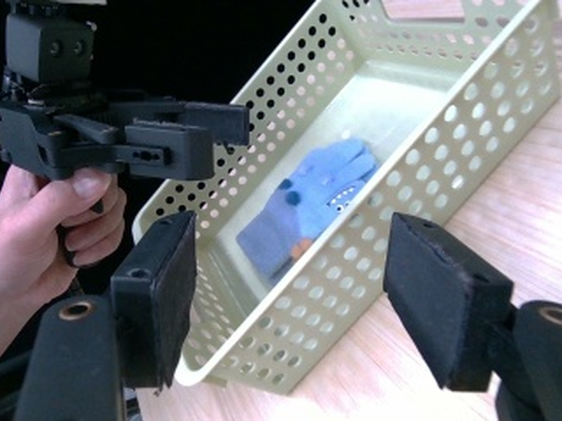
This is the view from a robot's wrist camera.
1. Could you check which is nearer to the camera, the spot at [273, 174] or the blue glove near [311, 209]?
The blue glove near [311, 209]
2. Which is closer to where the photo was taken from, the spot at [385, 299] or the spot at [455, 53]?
The spot at [385, 299]
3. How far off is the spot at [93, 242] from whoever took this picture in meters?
0.257 metres
